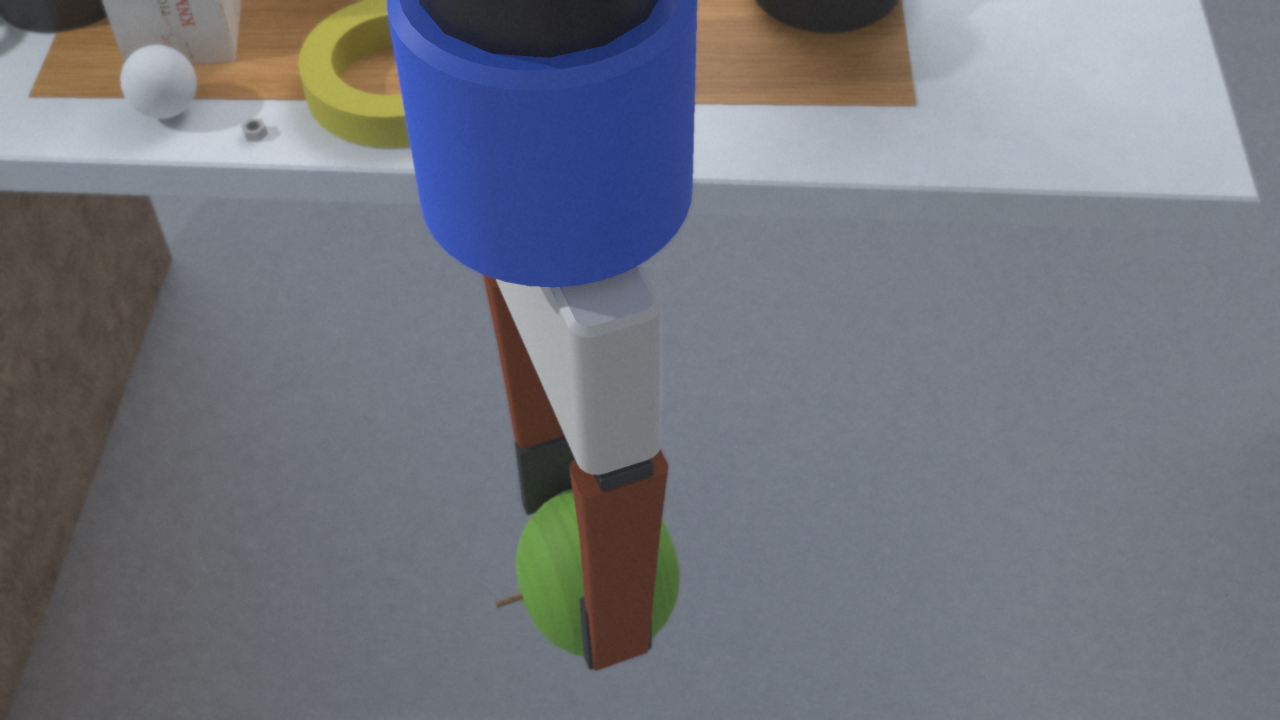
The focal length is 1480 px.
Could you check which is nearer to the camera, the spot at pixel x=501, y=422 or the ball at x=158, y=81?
The ball at x=158, y=81
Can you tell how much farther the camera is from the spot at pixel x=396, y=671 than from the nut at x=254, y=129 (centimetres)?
Approximately 81.1 cm
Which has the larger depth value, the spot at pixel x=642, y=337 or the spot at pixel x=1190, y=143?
The spot at pixel x=1190, y=143
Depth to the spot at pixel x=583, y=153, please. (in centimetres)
Approximately 33.6 cm
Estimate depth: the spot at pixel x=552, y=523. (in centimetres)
Approximately 52.3 cm
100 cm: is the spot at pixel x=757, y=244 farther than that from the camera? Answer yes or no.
Yes
